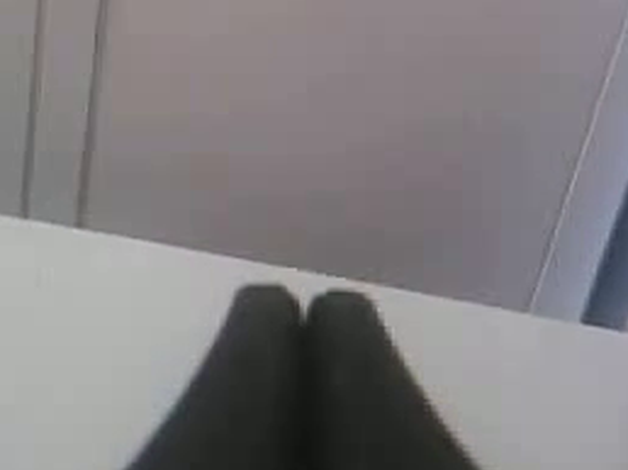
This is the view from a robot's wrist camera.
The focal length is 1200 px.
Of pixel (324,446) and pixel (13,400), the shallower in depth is pixel (324,446).
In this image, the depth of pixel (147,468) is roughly 84 mm.
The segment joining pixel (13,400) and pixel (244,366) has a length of 711 mm.
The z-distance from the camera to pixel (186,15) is 1110 mm.
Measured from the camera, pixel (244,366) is 99 mm away.
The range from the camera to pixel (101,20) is 1128 mm.
